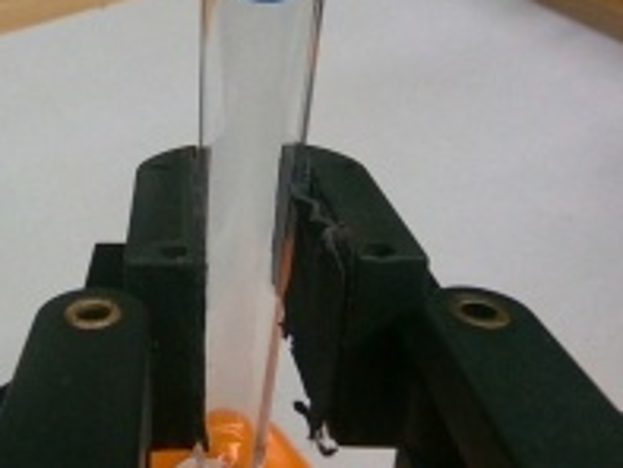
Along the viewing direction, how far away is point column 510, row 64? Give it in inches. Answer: 15.0
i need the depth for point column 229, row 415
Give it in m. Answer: 0.096
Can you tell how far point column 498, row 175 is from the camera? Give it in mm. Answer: 310
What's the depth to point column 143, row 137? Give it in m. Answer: 0.290
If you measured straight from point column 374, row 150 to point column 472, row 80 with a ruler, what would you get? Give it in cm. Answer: 8.6
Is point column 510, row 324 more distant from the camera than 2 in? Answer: Yes
